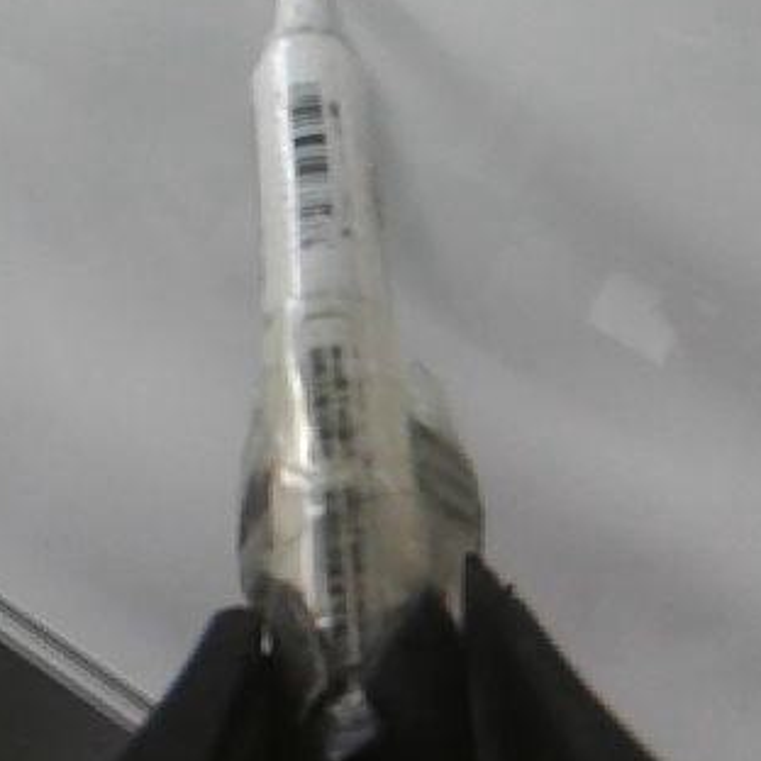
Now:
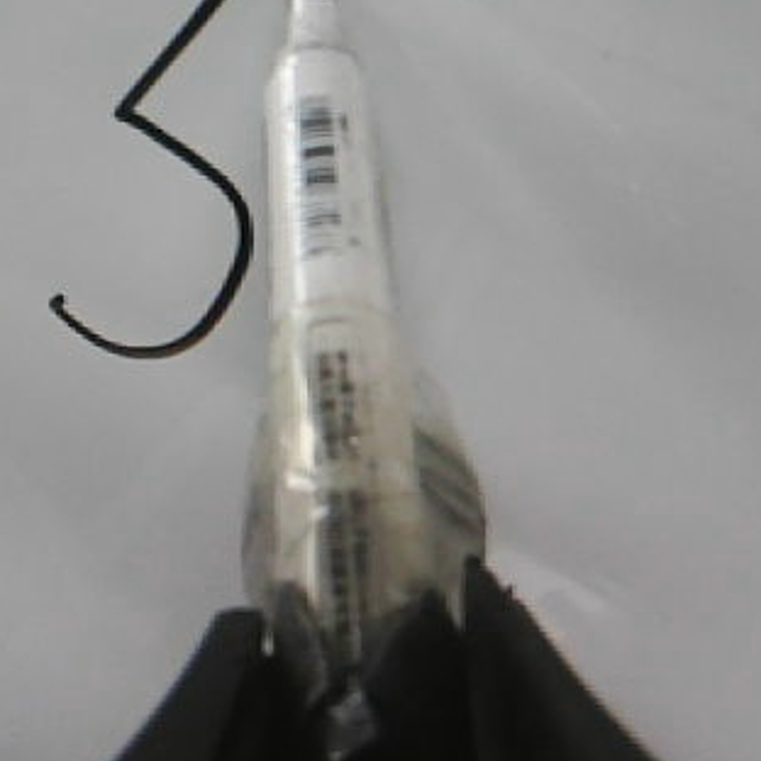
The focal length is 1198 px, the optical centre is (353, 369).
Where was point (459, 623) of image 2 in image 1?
on the gripper
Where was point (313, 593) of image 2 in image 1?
moved
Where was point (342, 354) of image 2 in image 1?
moved
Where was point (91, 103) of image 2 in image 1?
out of view
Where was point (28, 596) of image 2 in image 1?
[179, 272]
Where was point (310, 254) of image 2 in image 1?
moved
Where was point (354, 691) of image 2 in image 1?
on the gripper
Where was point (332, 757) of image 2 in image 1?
on the gripper
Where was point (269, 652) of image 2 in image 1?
on the gripper
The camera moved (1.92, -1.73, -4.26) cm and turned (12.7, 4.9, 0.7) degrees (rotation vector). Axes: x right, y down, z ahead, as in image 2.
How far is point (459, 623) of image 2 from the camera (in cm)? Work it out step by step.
Same point in image 1: it moves with the camera, so can't triangulate
Depth by eye ≈ 11.1 cm
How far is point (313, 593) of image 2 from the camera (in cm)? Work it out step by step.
Same point in image 1: it moved, so can't triangulate
Depth by eye ≈ 11.5 cm
